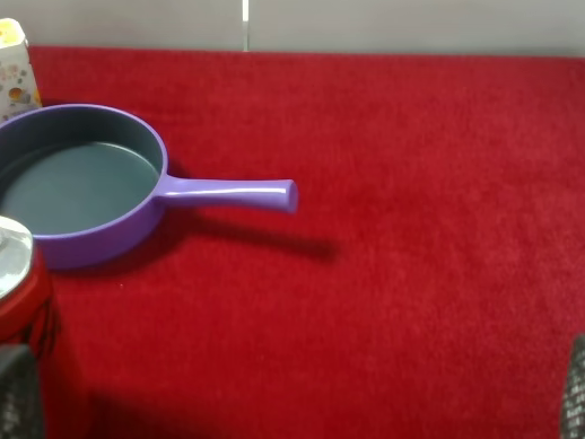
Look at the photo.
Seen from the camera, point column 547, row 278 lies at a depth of 50 cm.
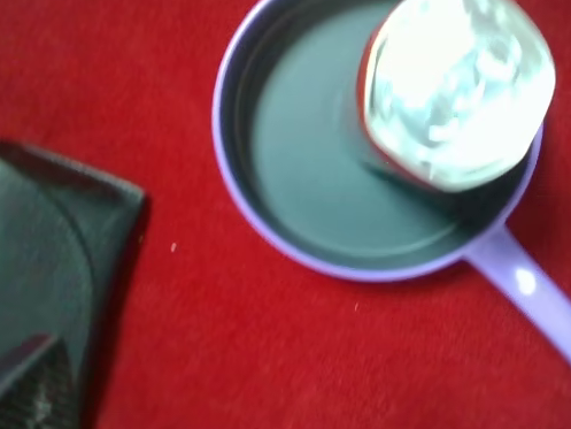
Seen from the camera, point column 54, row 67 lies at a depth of 35 cm.
